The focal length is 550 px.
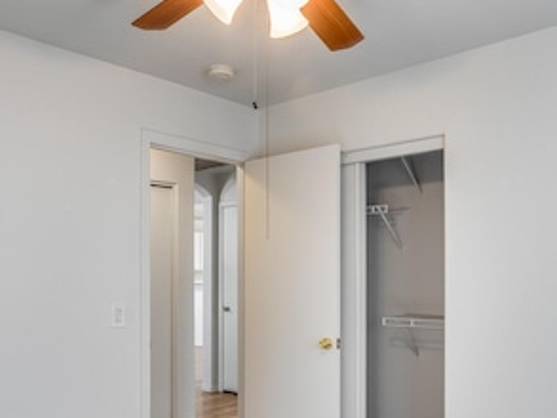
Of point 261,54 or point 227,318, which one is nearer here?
point 261,54

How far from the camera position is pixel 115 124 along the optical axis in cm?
295

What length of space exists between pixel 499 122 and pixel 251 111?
65.1 inches

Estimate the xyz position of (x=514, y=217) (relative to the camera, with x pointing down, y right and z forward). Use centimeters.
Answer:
(5, 109, 253)

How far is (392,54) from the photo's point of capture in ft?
9.20

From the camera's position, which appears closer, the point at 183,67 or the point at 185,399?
the point at 183,67

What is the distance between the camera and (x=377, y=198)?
12.8ft

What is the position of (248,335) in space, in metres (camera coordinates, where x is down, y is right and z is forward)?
(0.82, -0.19, 3.46)

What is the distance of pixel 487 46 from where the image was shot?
8.85 feet

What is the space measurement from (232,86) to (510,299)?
193 cm

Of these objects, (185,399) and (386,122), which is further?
(185,399)

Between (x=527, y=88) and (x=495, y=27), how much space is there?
1.01 feet

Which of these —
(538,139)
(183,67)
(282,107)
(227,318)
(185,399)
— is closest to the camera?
(538,139)

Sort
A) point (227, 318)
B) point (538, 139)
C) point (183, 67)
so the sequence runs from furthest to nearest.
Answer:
1. point (227, 318)
2. point (183, 67)
3. point (538, 139)

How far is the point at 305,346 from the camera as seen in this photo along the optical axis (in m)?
3.12

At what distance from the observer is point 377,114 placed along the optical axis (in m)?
3.10

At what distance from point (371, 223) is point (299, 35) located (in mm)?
1683

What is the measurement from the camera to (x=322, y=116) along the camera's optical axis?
3386mm

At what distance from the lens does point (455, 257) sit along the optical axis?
2.69 meters

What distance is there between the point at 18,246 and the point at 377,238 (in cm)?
234

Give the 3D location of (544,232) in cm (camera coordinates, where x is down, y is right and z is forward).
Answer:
(11, 119, 243)

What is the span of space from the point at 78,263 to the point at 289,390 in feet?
4.61

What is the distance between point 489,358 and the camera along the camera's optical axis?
8.24 ft
